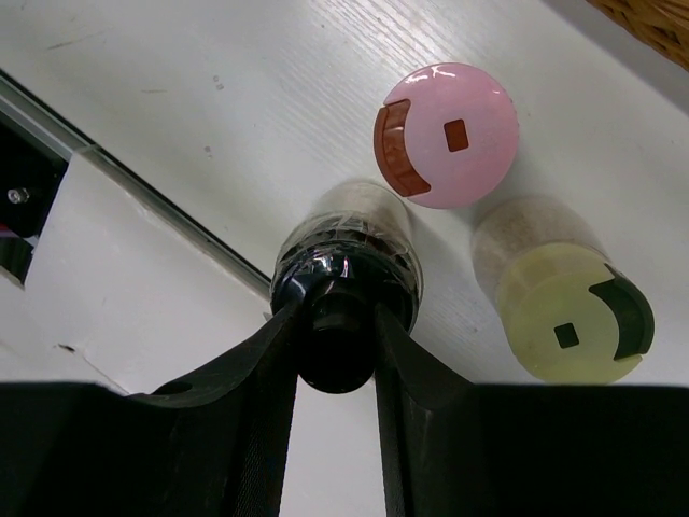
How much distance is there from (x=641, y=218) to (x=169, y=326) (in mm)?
310

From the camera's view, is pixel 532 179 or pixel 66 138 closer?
pixel 532 179

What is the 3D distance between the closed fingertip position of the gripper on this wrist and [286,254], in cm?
3.1

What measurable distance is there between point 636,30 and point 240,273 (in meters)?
0.256

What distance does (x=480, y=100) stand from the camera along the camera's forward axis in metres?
0.130

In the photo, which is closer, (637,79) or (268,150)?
(637,79)

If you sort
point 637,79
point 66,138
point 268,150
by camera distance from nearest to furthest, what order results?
1. point 637,79
2. point 268,150
3. point 66,138

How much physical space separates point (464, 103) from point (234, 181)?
0.579 feet

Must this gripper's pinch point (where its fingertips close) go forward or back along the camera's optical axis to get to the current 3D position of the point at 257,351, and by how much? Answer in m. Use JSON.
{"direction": "back", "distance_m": 0.053}

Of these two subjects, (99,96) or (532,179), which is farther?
(99,96)

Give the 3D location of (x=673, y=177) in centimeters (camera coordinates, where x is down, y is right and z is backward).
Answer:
(-4.1, 16.7, -21.9)

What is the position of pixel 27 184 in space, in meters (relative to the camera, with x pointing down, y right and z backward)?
(-0.050, -0.229, -0.293)

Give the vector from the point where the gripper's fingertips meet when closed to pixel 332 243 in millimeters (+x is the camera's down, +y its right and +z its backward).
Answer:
(-23, -2, -4)

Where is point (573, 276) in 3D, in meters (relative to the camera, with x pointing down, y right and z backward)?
(0.007, 0.074, -0.142)

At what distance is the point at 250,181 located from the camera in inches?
10.51

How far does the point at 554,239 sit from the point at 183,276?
234 mm

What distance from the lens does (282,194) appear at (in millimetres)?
265

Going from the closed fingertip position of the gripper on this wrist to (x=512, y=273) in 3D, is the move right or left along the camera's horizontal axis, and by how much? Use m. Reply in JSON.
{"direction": "right", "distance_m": 0.069}

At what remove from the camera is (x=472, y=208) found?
244mm

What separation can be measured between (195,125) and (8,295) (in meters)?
0.220

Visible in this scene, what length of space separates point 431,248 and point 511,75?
0.103 metres

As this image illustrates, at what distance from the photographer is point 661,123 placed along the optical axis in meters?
0.213

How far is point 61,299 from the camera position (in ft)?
1.054

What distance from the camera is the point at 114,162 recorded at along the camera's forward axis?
0.930ft

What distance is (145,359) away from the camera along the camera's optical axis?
1.054 feet

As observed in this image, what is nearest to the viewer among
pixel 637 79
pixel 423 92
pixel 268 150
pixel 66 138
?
pixel 423 92

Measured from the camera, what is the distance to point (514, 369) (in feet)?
0.883
